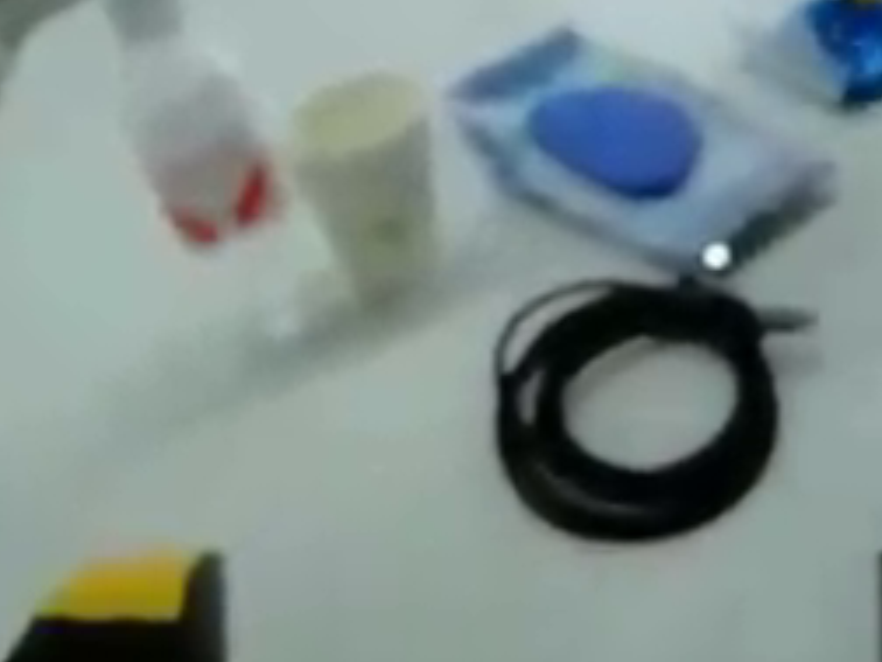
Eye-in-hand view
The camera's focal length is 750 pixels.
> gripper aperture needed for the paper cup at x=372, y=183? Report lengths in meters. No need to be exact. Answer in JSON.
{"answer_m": 0.06}
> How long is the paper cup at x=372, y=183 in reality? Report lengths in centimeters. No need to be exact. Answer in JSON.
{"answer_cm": 10}
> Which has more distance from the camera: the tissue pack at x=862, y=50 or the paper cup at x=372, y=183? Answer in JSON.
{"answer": "tissue pack"}
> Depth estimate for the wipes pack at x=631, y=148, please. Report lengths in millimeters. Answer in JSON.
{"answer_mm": 389}
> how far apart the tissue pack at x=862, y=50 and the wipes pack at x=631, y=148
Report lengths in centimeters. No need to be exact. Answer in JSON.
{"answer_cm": 18}
